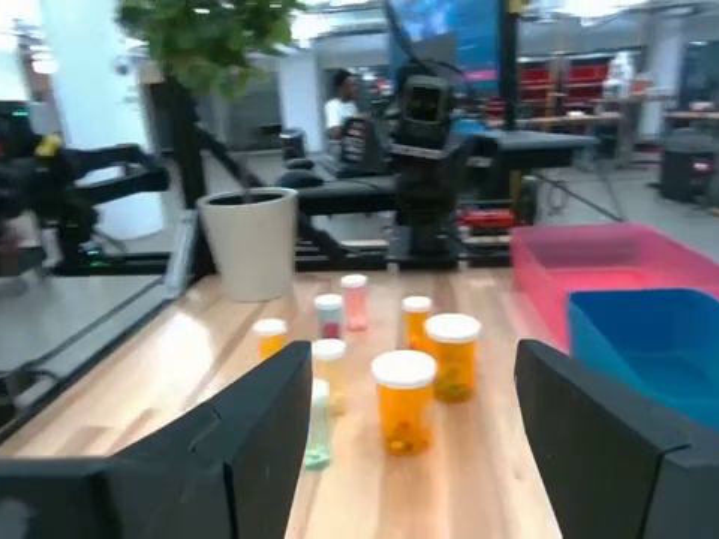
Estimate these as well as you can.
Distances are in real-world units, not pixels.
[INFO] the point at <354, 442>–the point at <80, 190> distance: 0.730 metres
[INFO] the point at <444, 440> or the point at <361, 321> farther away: The point at <361, 321>
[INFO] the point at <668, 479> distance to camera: 0.055 metres
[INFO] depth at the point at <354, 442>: 0.395 metres
